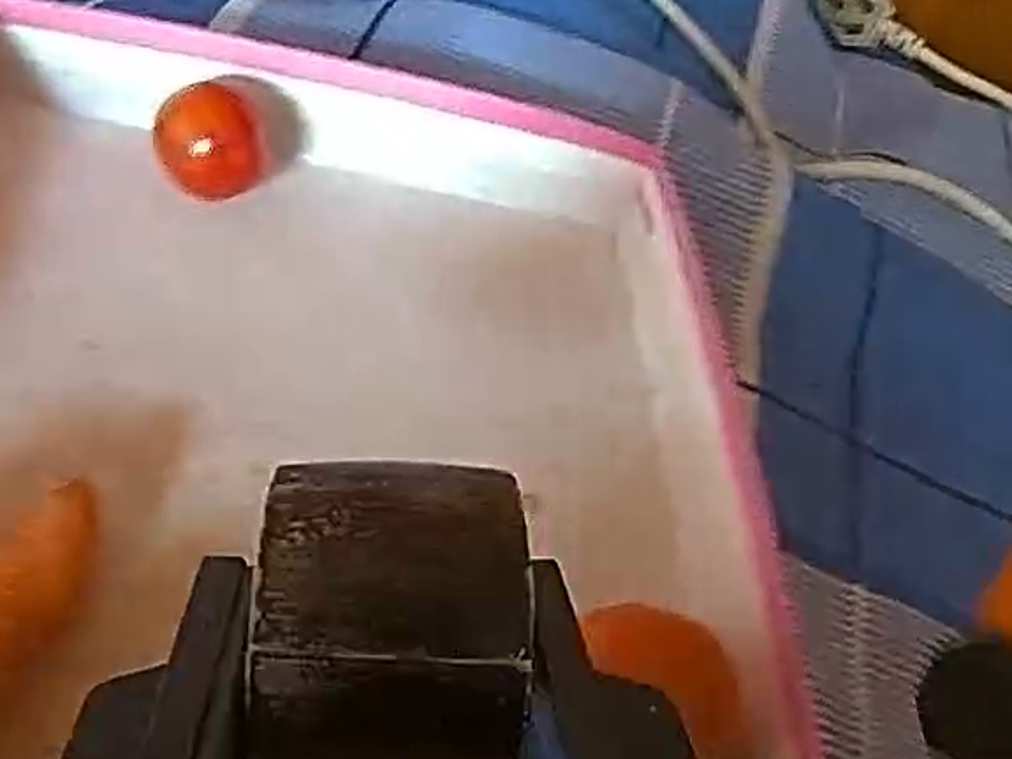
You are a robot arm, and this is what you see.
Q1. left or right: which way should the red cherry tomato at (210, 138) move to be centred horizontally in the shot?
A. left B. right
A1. B. right

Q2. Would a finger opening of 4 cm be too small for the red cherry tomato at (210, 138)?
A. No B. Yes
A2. A. No

